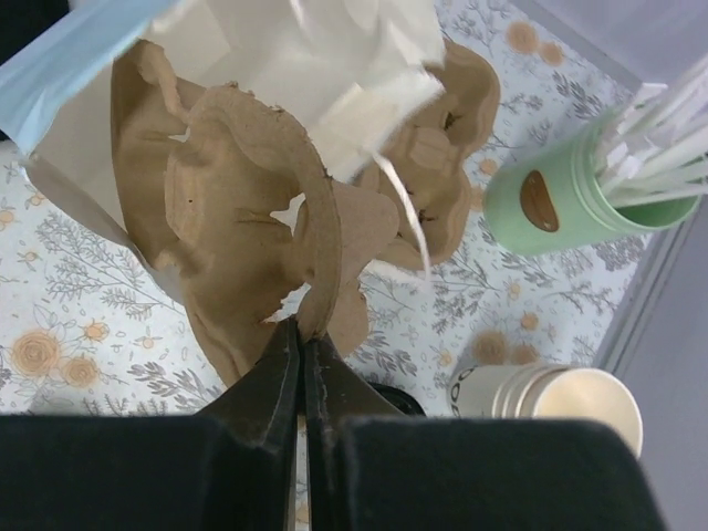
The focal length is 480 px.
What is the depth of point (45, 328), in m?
0.432
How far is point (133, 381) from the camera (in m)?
0.440
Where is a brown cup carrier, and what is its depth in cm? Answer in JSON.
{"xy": [436, 152], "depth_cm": 43.5}
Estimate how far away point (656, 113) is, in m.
0.319
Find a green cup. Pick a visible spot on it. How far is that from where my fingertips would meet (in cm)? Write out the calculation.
Where the fingertips would meet: at (302, 330), depth ~ 14.9 cm
Green cup: at (550, 212), depth ~ 42.0 cm
Ahead = object depth - fingertip depth = 42.0 - 14.9 = 27.1 cm
Right of the fingertips ~ 21.7 cm
Down from the fingertips ~ -7.0 cm
Straight-line distance = sqrt(ahead**2 + right**2 + down**2) = sqrt(27.1**2 + 21.7**2 + (-7.0)**2) = 35.4 cm
